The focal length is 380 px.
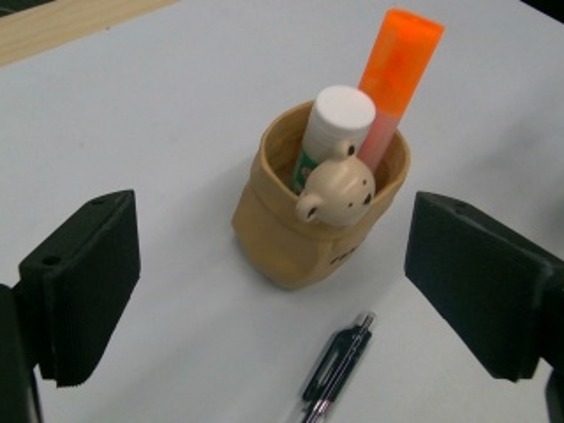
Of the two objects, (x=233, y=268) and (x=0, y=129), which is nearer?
(x=233, y=268)

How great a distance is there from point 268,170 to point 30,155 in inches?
7.17

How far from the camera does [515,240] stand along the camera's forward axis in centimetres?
8.1

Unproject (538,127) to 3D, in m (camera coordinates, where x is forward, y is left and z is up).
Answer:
(0.337, -0.213, 0.070)

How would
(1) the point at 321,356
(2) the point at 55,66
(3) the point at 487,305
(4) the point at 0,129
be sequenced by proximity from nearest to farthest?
1. (3) the point at 487,305
2. (1) the point at 321,356
3. (4) the point at 0,129
4. (2) the point at 55,66

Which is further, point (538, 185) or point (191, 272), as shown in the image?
point (538, 185)

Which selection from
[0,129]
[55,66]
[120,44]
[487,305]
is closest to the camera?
[487,305]

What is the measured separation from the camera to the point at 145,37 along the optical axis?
0.326 m

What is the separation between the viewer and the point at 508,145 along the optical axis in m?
0.321

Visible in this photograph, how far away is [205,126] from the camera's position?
28.3 cm

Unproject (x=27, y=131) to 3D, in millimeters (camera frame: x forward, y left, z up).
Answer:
(255, 182, 57)

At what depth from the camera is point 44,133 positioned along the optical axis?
0.257 metres

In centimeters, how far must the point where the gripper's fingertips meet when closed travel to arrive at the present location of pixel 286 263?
9.1

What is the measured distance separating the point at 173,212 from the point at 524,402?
22.4 cm

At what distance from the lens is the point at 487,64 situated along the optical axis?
374 millimetres

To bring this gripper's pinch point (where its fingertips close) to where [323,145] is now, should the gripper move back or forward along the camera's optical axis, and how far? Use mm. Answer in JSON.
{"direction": "forward", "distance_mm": 50}

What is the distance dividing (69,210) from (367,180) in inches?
7.30

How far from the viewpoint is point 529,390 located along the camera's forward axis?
0.720 ft

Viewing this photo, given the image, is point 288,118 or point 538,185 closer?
point 288,118

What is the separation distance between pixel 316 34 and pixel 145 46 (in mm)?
158

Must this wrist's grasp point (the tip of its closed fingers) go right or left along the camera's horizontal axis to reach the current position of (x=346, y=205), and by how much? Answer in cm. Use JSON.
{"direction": "right", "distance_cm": 2.4}

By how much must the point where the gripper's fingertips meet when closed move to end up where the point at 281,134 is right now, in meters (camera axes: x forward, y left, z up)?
(0.086, 0.001, 0.046)

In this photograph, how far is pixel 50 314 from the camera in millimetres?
67

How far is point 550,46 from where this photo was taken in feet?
1.330

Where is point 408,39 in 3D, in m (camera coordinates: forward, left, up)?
(0.160, -0.051, 0.070)

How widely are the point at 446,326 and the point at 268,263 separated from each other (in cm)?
11.2

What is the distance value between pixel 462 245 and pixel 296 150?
5.38 inches
